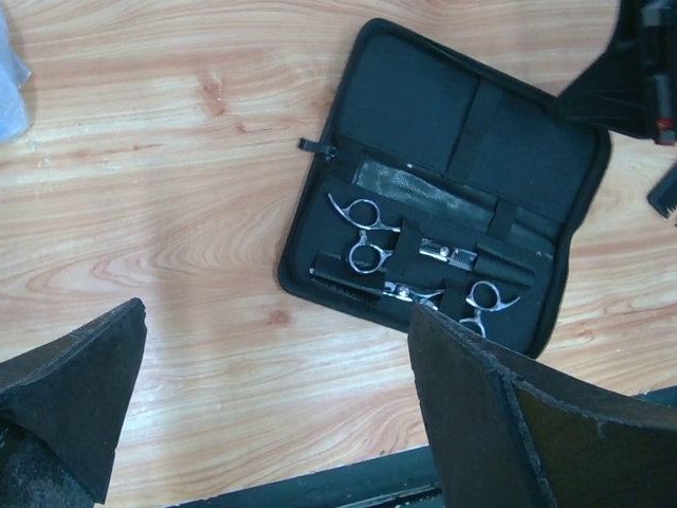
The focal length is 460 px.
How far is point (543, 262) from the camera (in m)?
0.36
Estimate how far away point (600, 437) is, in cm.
6.1
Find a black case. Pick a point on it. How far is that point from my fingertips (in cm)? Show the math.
Where the fingertips would meet: pixel (275, 312), depth ≈ 14.9 cm
Black case: pixel (444, 145), depth ≈ 35.6 cm
Forward = object depth - fingertip depth = 35.6 - 14.9 = 20.7 cm
Right of the fingertips ≈ 13.0 cm
Down from the fingertips ≈ -10.5 cm
Total distance = sqrt(forward^2 + right^2 + down^2) = sqrt(20.7^2 + 13.0^2 + (-10.5)^2) = 26.6 cm
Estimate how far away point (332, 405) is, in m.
0.34
